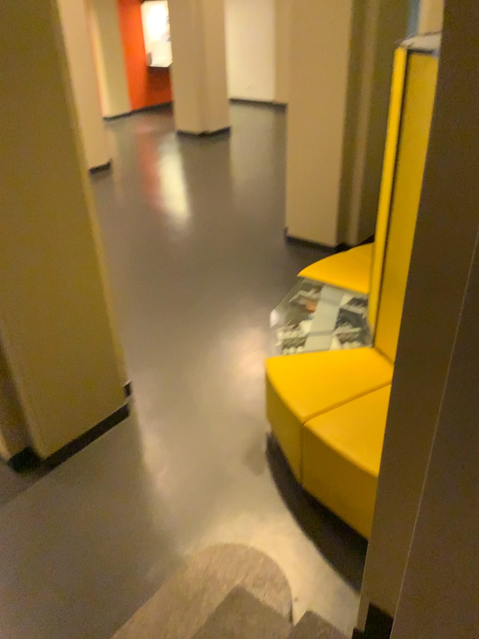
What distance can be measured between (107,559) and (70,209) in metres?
1.61

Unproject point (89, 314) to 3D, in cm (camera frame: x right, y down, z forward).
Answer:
(-77, 1, 275)

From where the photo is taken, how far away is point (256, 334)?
13.0 ft

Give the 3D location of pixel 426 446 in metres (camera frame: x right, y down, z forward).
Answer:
(0.37, 0.27, 1.05)

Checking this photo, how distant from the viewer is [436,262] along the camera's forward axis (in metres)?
0.91

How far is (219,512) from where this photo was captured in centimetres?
260

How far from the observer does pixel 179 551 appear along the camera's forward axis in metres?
2.41

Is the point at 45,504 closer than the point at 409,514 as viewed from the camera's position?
No

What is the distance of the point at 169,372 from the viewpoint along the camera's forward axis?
11.8 feet

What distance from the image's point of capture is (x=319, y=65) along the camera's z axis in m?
4.22

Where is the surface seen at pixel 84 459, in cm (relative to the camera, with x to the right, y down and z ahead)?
(-84, 81, 292)

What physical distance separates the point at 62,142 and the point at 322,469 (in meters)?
1.84

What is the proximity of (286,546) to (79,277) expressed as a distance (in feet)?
5.27

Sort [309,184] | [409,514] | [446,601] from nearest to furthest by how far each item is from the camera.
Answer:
[446,601], [409,514], [309,184]

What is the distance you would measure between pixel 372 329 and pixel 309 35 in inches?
105

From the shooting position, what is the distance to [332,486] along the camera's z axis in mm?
2316

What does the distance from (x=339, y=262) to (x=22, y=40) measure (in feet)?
8.12

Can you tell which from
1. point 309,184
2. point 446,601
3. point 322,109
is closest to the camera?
point 446,601

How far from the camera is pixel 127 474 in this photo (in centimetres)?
282

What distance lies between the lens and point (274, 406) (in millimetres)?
2641

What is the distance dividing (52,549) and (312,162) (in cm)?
356

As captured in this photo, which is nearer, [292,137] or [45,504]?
[45,504]
